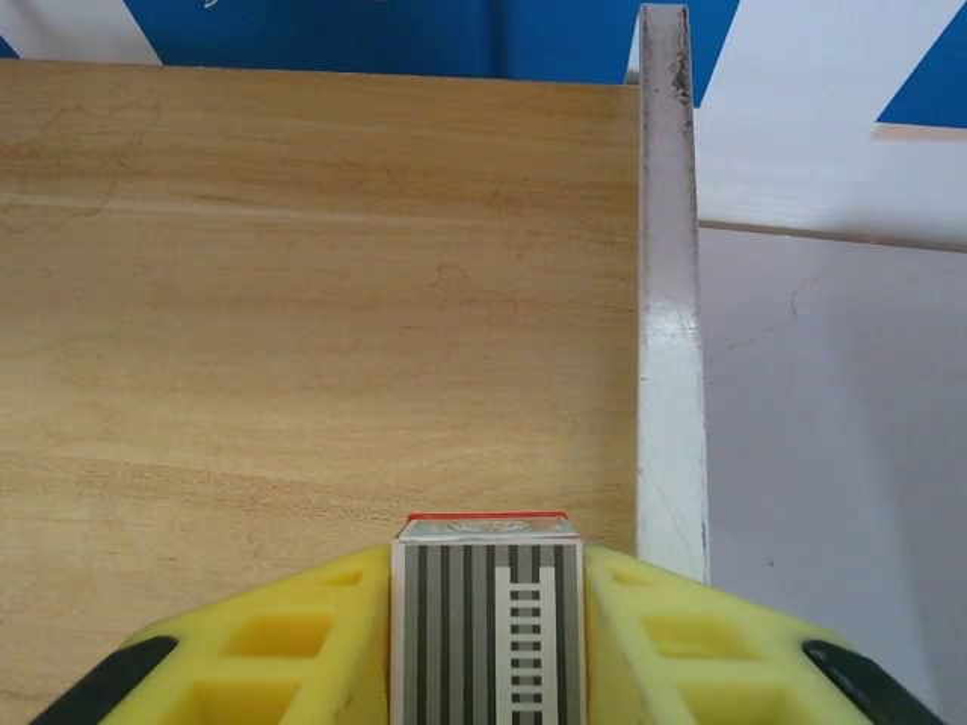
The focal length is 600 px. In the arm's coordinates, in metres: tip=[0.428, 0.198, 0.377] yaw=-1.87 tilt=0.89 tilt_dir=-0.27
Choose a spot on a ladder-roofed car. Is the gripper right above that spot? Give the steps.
Ladder-roofed car: at (487, 629)
Going straight down, the gripper lands at: (489, 574)
Error right in the picture ≈ 0.000 m
Error up in the picture ≈ -0.008 m
Picture right, in the arm's axes = (cos(yaw), sin(yaw)) = (cos(-1.87), sin(-1.87)) = (-0.295, -0.956)
Picture up, in the arm's axes = (-sin(yaw), cos(yaw)) = (0.956, -0.295)
Move = error right · picture right + error up · picture up = 0.000 · (-0.295, -0.956) + (-0.008) · (0.956, -0.295) = (-0.008, 0.002) m
New position = tip + move = (0.428, 0.198) + (-0.008, 0.002) = (0.420, 0.200) m
Distance to move = √((-0.008)² + 0.002²) = 0.008 m
Lined up (within 0.02 m)? 0.008 < 0.02, so yes
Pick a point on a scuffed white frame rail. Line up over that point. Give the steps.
Scuffed white frame rail: at (670, 302)
Going straight down, the gripper lands at: (489, 574)
Error right in the picture ≈ 0.035 m
Error up in the picture ≈ 0.050 m
Picture right, in the arm's axes = (cos(yaw), sin(yaw)) = (cos(-1.87), sin(-1.87)) = (-0.295, -0.956)
Picture up, in the arm's axes = (-sin(yaw), cos(yaw)) = (0.956, -0.295)
Move = error right · picture right + error up · picture up = 0.035 · (-0.295, -0.956) + 0.050 · (0.956, -0.295) = (0.037, -0.048) m
New position = tip + move = (0.428, 0.198) + (0.037, -0.048) = (0.465, 0.150) m
Distance to move = √(0.037² + (-0.048)²) = 0.061 m
Already lined up (within 0.02 m)? 0.061 ≥ 0.02, so no
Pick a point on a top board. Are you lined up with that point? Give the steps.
Top board: at (302, 302)
Going straight down, the gripper lands at: (489, 574)
Error right in the picture ≈ -0.046 m
Error up in the picture ≈ 0.065 m
Picture right, in the arm's axes = (cos(yaw), sin(yaw)) = (cos(-1.87), sin(-1.87)) = (-0.295, -0.956)
Picture up, in the arm's axes = (-sin(yaw), cos(yaw)) = (0.956, -0.295)
Move = error right · picture right + error up · picture up = -0.046 · (-0.295, -0.956) + 0.065 · (0.956, -0.295) = (0.076, 0.025) m
New position = tip + move = (0.428, 0.198) + (0.076, 0.025) = (0.504, 0.223) m
Distance to move = √(0.076² + 0.025²) = 0.080 m
Lined up (within 0.02 m)? 0.080 ≥ 0.02, so no
